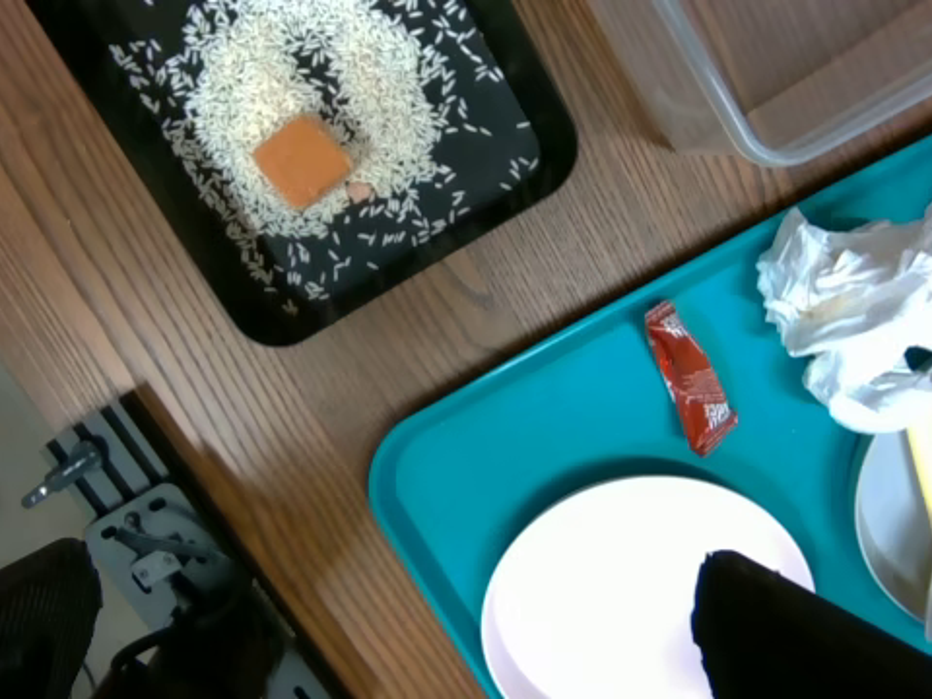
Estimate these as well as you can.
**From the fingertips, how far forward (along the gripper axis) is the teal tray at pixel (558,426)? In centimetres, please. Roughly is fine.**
23 cm

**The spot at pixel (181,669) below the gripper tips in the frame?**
Yes

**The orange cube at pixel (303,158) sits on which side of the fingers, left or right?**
Left

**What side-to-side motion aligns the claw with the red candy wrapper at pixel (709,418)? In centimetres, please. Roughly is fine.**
Right: 16 cm

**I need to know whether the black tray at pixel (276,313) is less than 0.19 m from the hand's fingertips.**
No

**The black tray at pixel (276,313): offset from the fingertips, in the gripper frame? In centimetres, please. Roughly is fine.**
Left: 7 cm / down: 6 cm / forward: 25 cm

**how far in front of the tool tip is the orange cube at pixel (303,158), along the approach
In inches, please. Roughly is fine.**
10 in

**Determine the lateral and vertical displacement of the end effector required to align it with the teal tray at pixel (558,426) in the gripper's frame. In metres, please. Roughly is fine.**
Right: 0.09 m / down: 0.12 m

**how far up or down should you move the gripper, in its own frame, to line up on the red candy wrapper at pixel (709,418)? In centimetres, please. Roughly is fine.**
Down: 11 cm

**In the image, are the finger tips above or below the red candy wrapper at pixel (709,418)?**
Below

